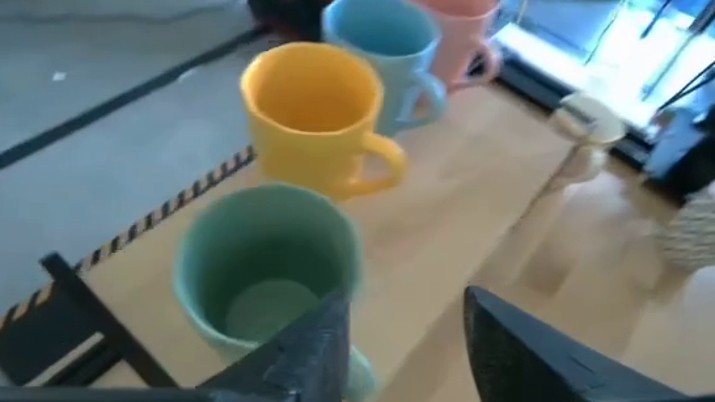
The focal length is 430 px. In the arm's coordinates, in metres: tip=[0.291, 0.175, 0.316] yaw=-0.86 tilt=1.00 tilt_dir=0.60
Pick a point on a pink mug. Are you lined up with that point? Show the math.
Pink mug: at (462, 7)
Spot straight below the gripper: below the picture
Gap right in the picture ≈ 0.091 m
Gap up in the picture ≈ 0.343 m
Picture right, in the arm's axes = (cos(yaw), sin(yaw)) = (cos(-0.86), sin(-0.86)) = (0.652, -0.758)
Picture up, in the arm's axes = (-sin(yaw), cos(yaw)) = (0.758, 0.652)
Move = gap right × picture right + gap up × picture up = 0.091 × (0.652, -0.758) + 0.343 × (0.758, 0.652) = (0.319, 0.155) m
Goal = tip + move = (0.291, 0.175) + (0.319, 0.155) = (0.610, 0.330) m
Length of the move = √(0.319² + 0.155²) = 0.355 m
Lined up (within 0.02 m)? 0.355 ≥ 0.02, so no
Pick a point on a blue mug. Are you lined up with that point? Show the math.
Blue mug: at (376, 25)
Spot straight below the gripper: below the picture
Gap right in the picture ≈ 0.010 m
Gap up in the picture ≈ 0.294 m
Picture right, in the arm's axes = (cos(yaw), sin(yaw)) = (cos(-0.86), sin(-0.86)) = (0.652, -0.758)
Picture up, in the arm's axes = (-sin(yaw), cos(yaw)) = (0.758, 0.652)
Move = gap right × picture right + gap up × picture up = 0.010 × (0.652, -0.758) + 0.294 × (0.758, 0.652) = (0.229, 0.184) m
Goal = tip + move = (0.291, 0.175) + (0.229, 0.184) = (0.520, 0.359) m
Length of the move = √(0.229² + 0.184²) = 0.294 m
Lined up (within 0.02 m)? 0.294 ≥ 0.02, so no
